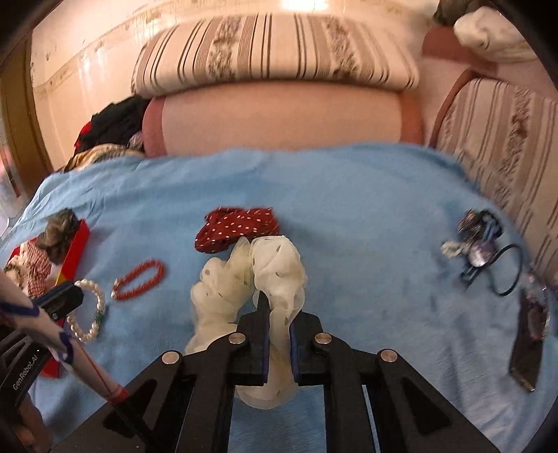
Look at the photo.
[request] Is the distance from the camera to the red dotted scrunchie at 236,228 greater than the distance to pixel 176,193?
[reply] nope
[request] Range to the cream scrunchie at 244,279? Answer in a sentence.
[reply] The camera's distance to the cream scrunchie at 244,279 comes out to 5.4 inches.
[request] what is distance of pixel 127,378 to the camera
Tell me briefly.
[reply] From the lens, pixel 127,378 is about 5.0 inches away.
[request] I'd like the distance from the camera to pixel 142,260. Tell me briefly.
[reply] The z-distance from the camera to pixel 142,260 is 9.0 inches.
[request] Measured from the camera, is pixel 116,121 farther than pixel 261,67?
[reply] yep
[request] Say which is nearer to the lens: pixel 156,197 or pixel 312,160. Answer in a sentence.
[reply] For pixel 156,197 versus pixel 312,160, closer to the camera is pixel 156,197.
